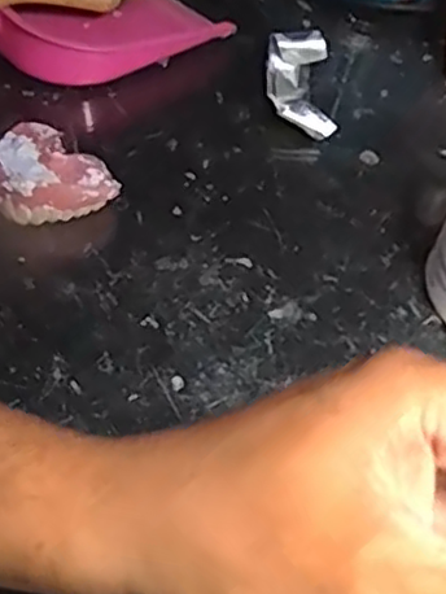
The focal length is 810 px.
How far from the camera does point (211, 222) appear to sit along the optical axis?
0.405 metres

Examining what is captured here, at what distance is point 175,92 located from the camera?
1.548 feet

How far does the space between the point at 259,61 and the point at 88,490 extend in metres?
0.344

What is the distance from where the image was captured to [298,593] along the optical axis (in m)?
0.181

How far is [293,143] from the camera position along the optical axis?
45.4 cm

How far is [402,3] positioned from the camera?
548 mm

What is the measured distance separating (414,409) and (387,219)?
0.240m

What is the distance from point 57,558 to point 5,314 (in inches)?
6.36

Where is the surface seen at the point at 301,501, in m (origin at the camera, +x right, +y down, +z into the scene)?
(0.017, 0.045, 0.187)

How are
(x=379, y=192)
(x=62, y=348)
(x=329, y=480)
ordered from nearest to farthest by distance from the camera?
(x=329, y=480), (x=62, y=348), (x=379, y=192)

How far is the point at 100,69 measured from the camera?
0.464m

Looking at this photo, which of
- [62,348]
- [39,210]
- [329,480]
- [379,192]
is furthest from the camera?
[379,192]

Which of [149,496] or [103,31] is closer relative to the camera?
[149,496]

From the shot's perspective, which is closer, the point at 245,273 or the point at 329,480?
the point at 329,480

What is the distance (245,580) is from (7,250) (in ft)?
0.756

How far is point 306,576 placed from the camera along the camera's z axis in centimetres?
18.1

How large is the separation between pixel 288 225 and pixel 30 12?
0.200 m

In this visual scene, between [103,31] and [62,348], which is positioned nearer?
[62,348]

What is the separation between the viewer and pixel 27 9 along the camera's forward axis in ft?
1.487

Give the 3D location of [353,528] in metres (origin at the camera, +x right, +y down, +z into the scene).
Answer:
(0.027, 0.049, 0.182)

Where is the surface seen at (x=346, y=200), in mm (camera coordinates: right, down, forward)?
(62, -50, 427)

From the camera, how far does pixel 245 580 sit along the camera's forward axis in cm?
18.6

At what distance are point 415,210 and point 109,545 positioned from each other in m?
0.283
